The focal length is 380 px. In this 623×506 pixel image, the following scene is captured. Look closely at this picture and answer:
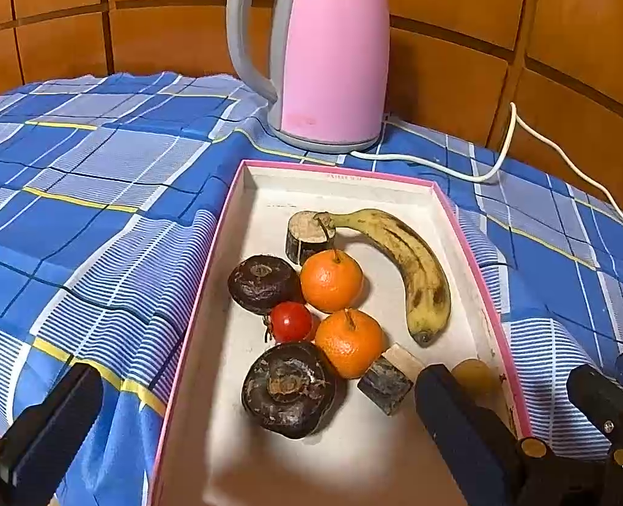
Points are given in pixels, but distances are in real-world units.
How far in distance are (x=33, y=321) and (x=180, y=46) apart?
1.922 feet

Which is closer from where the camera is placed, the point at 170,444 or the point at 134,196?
the point at 170,444

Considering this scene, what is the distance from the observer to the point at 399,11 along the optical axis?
45.7 centimetres

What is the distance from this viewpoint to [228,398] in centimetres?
18.9

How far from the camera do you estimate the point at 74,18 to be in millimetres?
579

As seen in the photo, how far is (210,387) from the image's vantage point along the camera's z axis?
191 mm

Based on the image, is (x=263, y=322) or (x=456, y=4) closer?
(x=263, y=322)

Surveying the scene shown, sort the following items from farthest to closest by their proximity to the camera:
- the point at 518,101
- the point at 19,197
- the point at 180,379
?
1. the point at 518,101
2. the point at 19,197
3. the point at 180,379

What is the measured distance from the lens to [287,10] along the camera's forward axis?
329 mm

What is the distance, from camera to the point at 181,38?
57.8 cm

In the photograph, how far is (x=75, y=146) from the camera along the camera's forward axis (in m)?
0.395

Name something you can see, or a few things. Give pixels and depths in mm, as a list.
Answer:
- tray (374, 476): 165 mm
- orange (348, 343): 190 mm
- tomato (290, 321): 209 mm

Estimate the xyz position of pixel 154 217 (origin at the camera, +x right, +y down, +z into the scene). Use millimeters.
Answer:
(-134, -31, 303)

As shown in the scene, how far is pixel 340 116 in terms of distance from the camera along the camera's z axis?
1.289 feet

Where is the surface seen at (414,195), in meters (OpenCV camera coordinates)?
(0.098, -0.053, 0.343)

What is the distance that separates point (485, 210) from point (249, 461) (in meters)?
0.337

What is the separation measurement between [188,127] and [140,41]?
356 millimetres

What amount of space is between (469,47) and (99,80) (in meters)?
0.669
